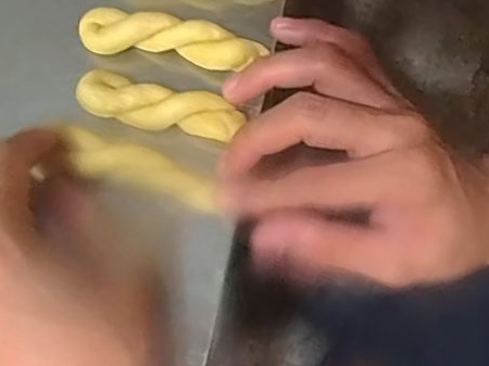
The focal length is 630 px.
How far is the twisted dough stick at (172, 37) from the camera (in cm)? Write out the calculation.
Edges: (78, 26), (267, 54)
True size ≈ 9.9 cm
Apparent size = √((267 − 78)² + (54 − 26)²) = 191 px
Distance from the camera = focal length × true size / apparent size = 630 × 9.9 / 191 = 32.7 cm
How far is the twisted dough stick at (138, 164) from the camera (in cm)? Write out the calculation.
Edges: (67, 147), (217, 193)
True size ≈ 7.4 cm
Apparent size = √((217 − 67)² + (193 − 147)²) = 157 px
Distance from the camera = focal length × true size / apparent size = 630 × 7.4 / 157 = 29.7 cm
